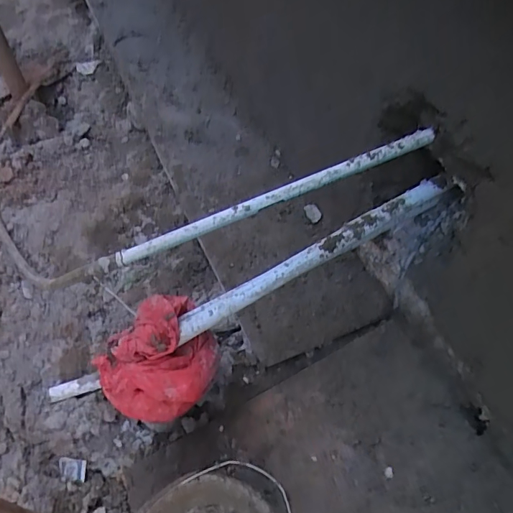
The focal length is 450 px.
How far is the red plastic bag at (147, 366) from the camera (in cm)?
72.9
